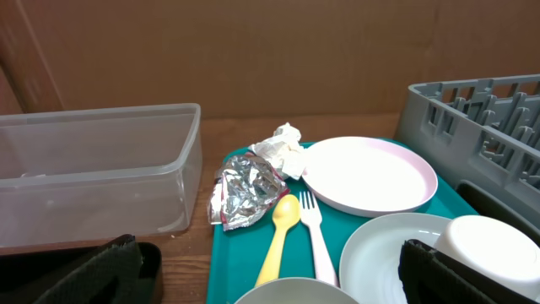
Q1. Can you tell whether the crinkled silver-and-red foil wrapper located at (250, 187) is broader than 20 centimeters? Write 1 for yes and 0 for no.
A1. 0

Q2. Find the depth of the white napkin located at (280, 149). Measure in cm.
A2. The range from the camera to the white napkin located at (280, 149) is 37.8 centimeters.

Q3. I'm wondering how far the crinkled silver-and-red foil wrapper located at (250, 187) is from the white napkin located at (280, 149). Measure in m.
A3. Measured point to point, the white napkin located at (280, 149) and the crinkled silver-and-red foil wrapper located at (250, 187) are 0.081 meters apart.

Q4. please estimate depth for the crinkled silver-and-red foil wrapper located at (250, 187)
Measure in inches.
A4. In camera coordinates, the crinkled silver-and-red foil wrapper located at (250, 187) has a depth of 12.7 inches.

